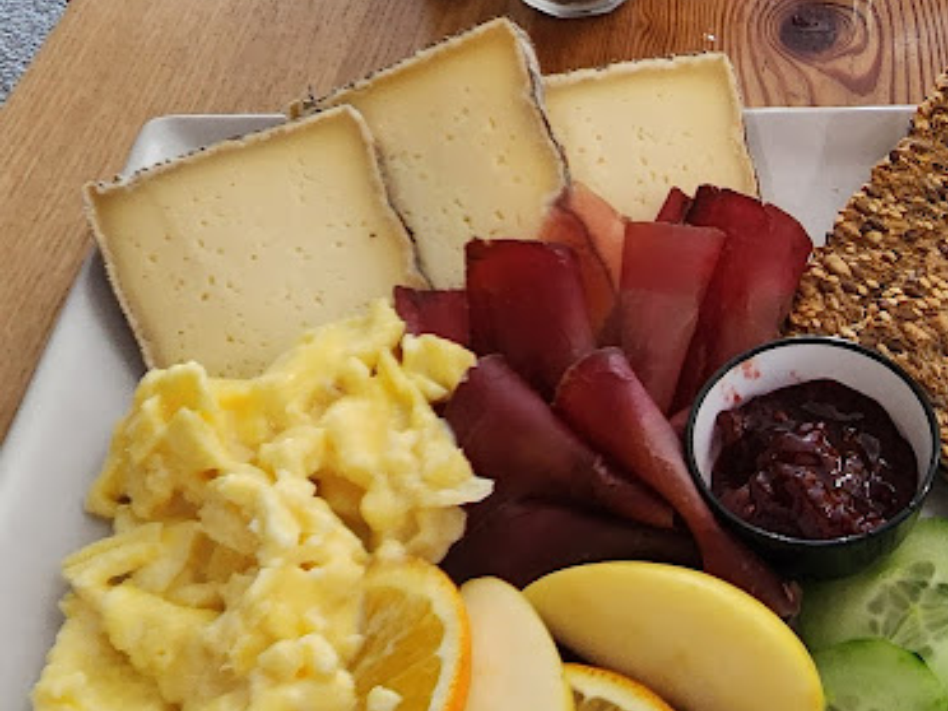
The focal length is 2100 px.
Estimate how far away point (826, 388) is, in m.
0.469
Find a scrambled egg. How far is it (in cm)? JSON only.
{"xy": [245, 567], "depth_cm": 42.9}
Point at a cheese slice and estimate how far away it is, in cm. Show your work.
Position in the image: (251, 243)
Endpoints: (113, 286), (386, 200)
Span in the image = √((386 - 113)² + (286 - 200)²) = 286 px
True span ≈ 6.8 cm
Depth = focal length × true span / span in the image = 2100 × 6.8 / 286 = 49.9 cm
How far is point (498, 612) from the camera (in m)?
0.422
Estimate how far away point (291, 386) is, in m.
0.455
